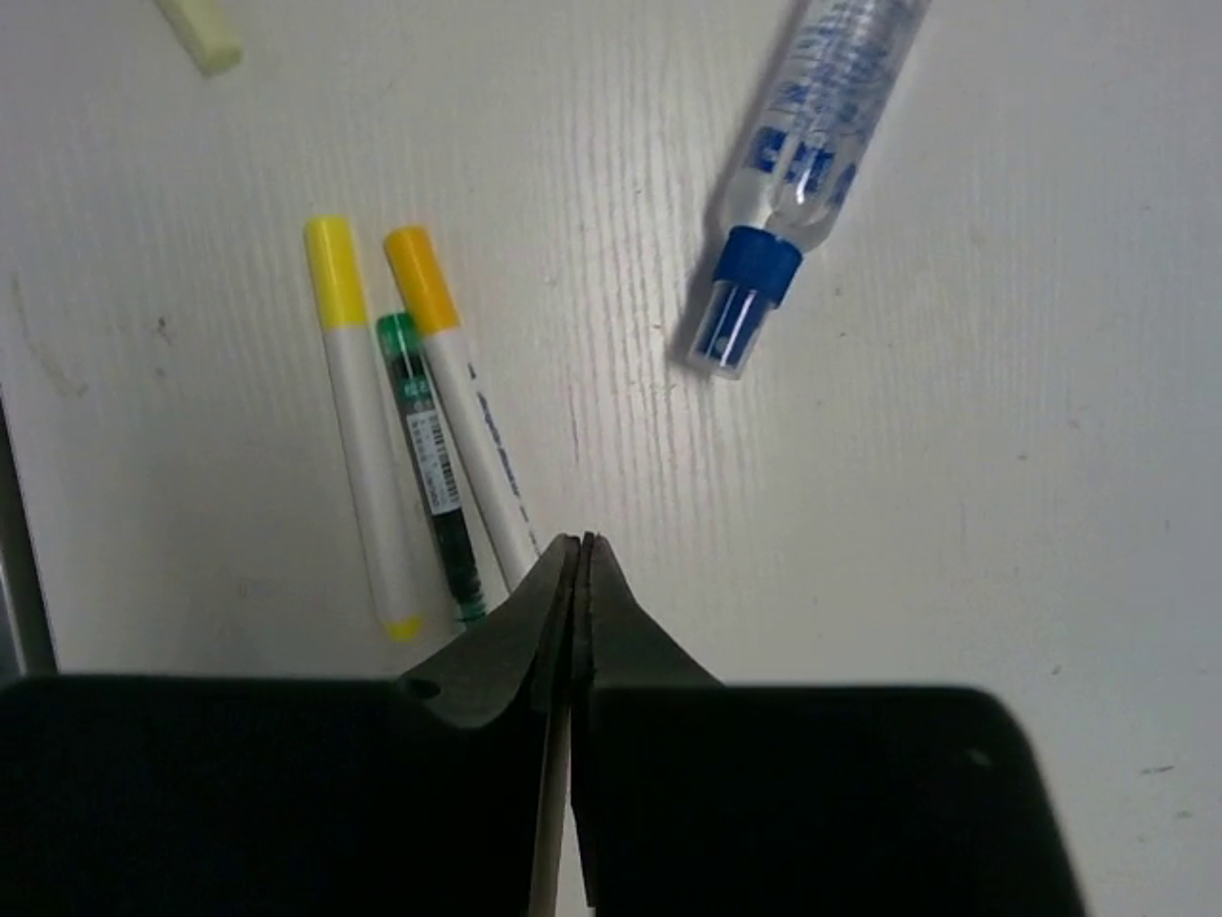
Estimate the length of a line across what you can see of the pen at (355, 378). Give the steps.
Actual size: about 12.3 cm
Edge pixels: (325, 216), (403, 638)
Size in the image = sqrt((403 - 325)^2 + (638 - 216)^2) = 429 px
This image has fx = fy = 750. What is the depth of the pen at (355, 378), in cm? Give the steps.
Distance = focal length * actual size / size in the image = 750 * 12.3 / 429 = 21.5 cm
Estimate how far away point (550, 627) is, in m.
0.097
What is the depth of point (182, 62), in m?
0.200
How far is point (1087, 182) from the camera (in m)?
0.253
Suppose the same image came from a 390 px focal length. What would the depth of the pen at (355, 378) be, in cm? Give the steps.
Distance = focal length * actual size / size in the image = 390 * 12.3 / 429 = 11.2 cm
